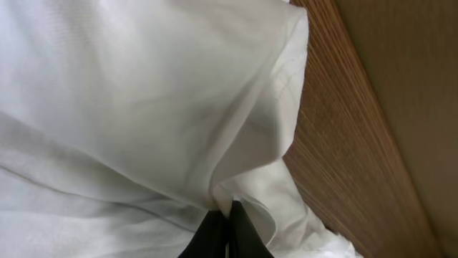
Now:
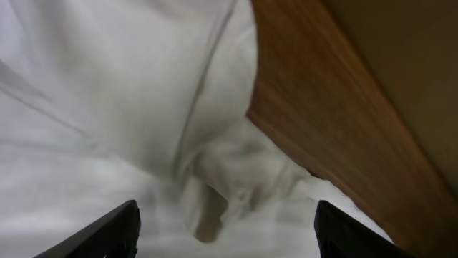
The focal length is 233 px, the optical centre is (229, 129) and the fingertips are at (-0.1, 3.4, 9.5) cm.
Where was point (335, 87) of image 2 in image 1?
[352, 128]
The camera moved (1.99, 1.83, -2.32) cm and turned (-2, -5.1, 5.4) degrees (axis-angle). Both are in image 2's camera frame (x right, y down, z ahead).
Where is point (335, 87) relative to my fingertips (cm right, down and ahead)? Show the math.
In image 1: (352, 128)
Lens distortion: small
Corrected for the turn = (352, 128) rotated by (2, 5.1, -5.4) degrees = (379, 106)
Parallax in x = 379 - 335 = 44 px
Pixels from centre = 379 - 229 = 150 px
Depth = (focal length × move right - pixels from centre × move ahead) / parallax = (233 × 1.99 - 150 × (-2.32)) / 44 = (463.67 - (-348)) / 44 = 811.67 / 44 = 18.4 cm
Right of the camera = (x - centre x) × depth / focal length = (335 - 229) × 18.4 / 233 = 8.4 cm
Down from the camera = (y - centre y) × depth / focal length = (87 - 129) × 18.4 / 233 = -3.3 cm
Offset = (right, down, depth) - fingertips = (8.4, -3.3, 18.4) - (-0.1, 3.4, 9.5) = (8.5, -6.7, 8.9) cm
Between the fingers? no
